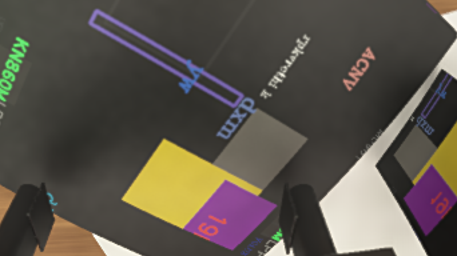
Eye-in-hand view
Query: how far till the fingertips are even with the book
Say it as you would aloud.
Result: thirteen millimetres
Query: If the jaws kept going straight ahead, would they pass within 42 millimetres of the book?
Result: nope
